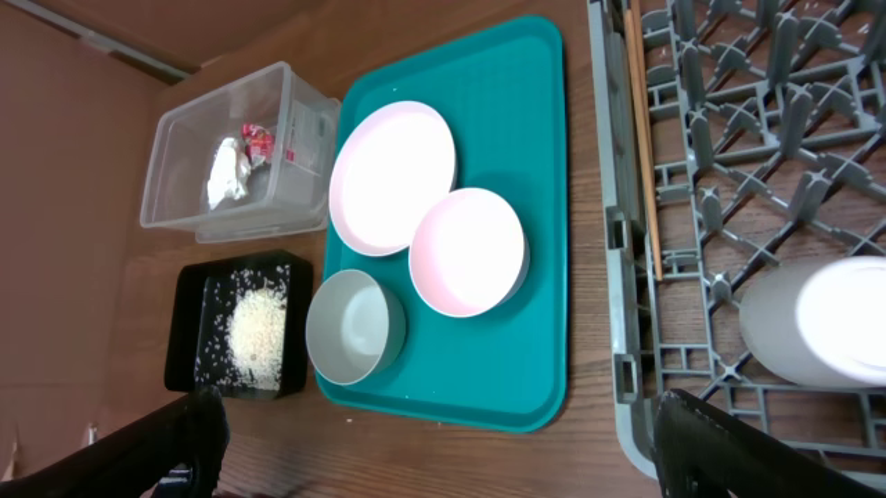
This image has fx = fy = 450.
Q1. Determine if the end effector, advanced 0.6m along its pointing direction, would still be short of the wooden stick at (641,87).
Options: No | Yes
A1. No

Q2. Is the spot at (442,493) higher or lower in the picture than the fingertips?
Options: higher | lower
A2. lower

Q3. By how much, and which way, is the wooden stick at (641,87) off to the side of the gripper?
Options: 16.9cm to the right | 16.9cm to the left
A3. 16.9cm to the right

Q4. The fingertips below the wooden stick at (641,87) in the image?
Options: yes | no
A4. yes

